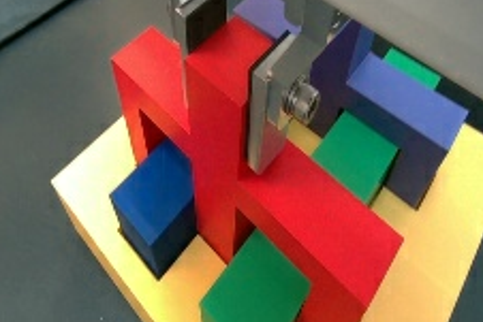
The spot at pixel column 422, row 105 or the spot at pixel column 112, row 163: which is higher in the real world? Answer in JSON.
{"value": "spot at pixel column 422, row 105"}
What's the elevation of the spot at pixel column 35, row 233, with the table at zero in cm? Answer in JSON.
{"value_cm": 0.0}
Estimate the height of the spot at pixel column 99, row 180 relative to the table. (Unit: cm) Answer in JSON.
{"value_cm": 5.4}
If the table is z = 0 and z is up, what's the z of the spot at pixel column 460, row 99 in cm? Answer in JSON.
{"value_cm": 2.1}
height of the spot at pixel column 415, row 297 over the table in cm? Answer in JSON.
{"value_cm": 5.4}
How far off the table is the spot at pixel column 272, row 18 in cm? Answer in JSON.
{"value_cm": 9.6}
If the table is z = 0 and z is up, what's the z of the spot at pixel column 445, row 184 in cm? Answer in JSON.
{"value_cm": 5.4}
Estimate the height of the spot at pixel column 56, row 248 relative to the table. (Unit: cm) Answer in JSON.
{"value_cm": 0.0}
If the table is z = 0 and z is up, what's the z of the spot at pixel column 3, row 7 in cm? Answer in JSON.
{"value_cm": 2.3}
